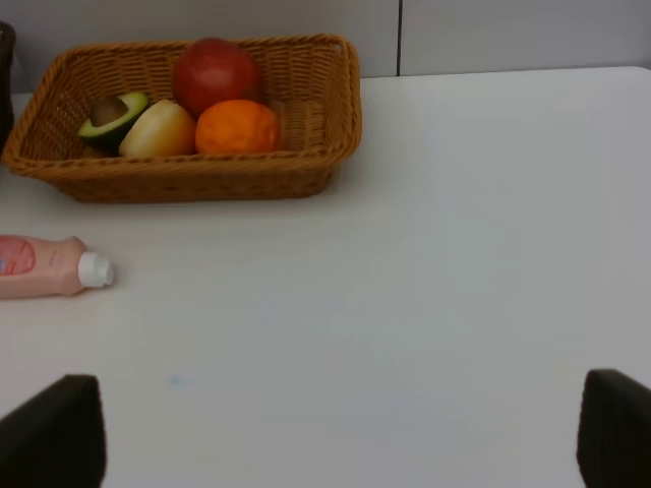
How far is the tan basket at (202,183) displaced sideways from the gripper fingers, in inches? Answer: left 4
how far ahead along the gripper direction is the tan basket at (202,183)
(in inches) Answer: 15
